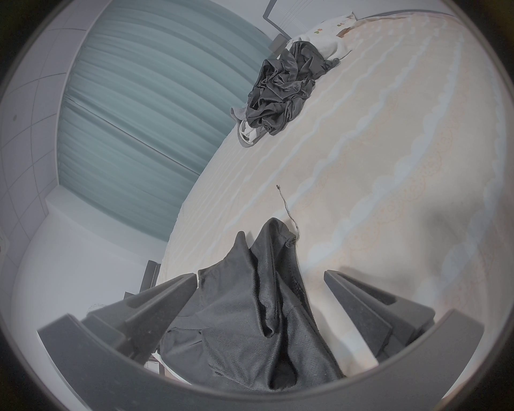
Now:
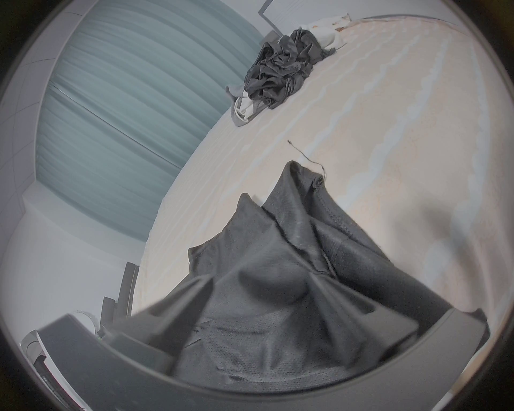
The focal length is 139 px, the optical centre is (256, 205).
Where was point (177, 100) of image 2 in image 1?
[192, 109]
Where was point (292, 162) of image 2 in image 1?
[273, 219]
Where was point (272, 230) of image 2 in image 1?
[251, 276]
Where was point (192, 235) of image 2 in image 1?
[203, 254]
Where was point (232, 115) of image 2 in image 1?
[239, 137]
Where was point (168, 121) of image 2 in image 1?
[185, 130]
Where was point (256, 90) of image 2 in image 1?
[255, 119]
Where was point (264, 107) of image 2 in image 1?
[266, 131]
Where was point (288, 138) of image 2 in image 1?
[278, 181]
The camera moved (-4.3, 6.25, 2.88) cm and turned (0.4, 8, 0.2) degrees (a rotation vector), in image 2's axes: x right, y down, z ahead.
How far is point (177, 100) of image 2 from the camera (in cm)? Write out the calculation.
Same point in image 1: (192, 109)
Lens distortion: too large to triangulate
Depth by eye: about 106.8 cm
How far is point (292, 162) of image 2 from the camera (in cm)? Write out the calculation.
Same point in image 1: (273, 219)
Lens distortion: small
Without the rotation = (273, 219) rotated by (-0.4, -8, -0.2) degrees = (254, 220)
Disparity in y = 220 - 162 = 58 px
Pixels from centre = 220 - 205 = 15 px
Depth = (focal length * move down - pixels from centre * move ahead) / disparity = (139 * 6.25 - 15 * 2.88) / 58 = (868.75 - 43.2) / 58 = 825.55 / 58 = 14.2 cm
